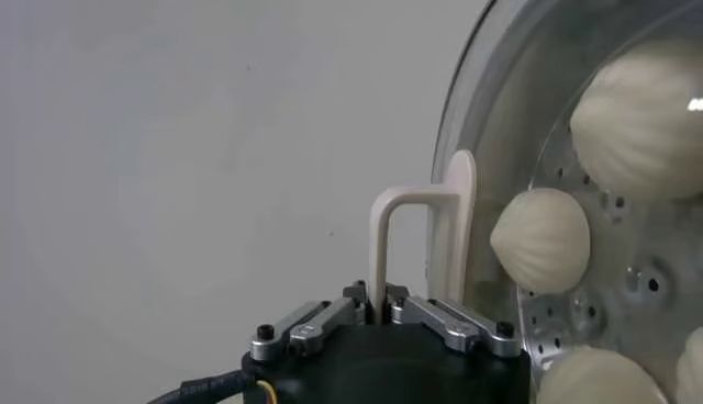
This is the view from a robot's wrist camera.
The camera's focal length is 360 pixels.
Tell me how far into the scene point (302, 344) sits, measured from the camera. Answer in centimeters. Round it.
about 15 cm
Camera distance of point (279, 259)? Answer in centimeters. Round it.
about 55 cm
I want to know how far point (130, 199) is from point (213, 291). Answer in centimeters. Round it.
about 18 cm
